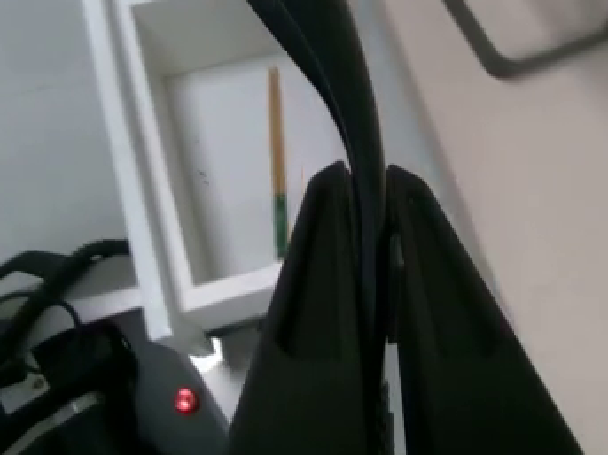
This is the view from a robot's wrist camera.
<question>From the camera, how far is the open drawer at (x=146, y=147), in cm? Roughly is fine.</question>
<answer>About 51 centimeters</answer>
<question>How far does the camera sit from pixel (x=172, y=227), in cm? Roughly is fine.</question>
<answer>About 49 centimeters</answer>
<question>Now find how far the open drawer at (x=146, y=147) is from pixel (x=190, y=85). [cm] Roughly is fine.</question>
<answer>About 19 centimeters</answer>
<question>How far is pixel (x=9, y=278) away from pixel (x=18, y=22), in cm? Roughly is fine.</question>
<answer>About 60 centimeters</answer>
